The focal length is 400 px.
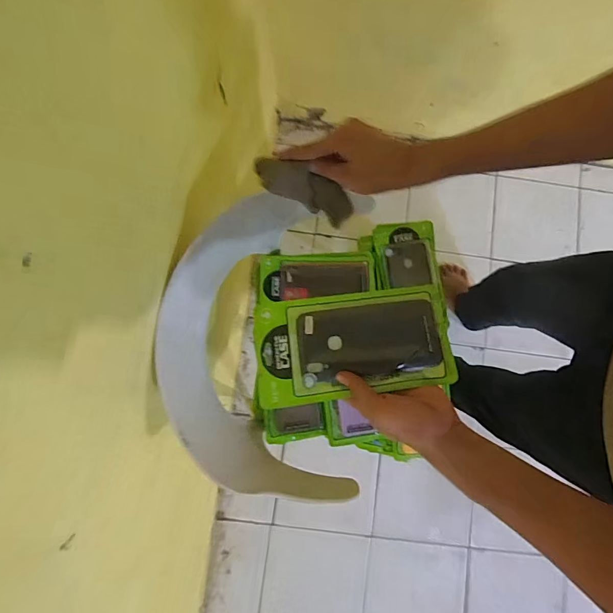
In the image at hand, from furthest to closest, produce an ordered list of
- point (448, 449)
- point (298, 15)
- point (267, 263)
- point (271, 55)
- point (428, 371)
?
point (271, 55) → point (298, 15) → point (267, 263) → point (428, 371) → point (448, 449)

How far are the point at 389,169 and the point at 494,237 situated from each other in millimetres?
1028

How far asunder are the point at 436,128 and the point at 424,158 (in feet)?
3.19

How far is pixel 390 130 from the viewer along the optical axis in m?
1.26

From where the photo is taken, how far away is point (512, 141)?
36.3 cm

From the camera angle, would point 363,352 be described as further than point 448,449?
Yes

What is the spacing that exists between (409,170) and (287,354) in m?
0.23

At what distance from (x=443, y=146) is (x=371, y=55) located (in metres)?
0.71

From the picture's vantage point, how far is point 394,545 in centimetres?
122.0

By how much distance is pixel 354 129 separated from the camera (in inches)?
15.90

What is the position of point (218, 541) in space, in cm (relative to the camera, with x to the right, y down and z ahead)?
(-24.9, 68.0, 123.9)

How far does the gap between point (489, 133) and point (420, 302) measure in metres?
0.19

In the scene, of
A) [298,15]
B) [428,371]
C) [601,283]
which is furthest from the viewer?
[298,15]

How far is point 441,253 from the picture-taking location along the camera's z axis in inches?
51.25

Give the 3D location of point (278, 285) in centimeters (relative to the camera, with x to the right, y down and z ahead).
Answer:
(-4.6, -4.2, 73.2)

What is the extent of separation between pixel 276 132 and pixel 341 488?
3.678 ft

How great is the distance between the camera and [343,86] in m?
1.06

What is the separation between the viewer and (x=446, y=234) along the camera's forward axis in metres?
1.30

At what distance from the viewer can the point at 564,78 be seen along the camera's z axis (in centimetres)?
94.7

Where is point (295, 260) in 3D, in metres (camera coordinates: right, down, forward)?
(-0.016, -0.091, 0.749)

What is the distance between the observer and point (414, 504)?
4.162 feet

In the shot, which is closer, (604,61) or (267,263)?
(267,263)

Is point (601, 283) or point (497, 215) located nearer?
point (601, 283)
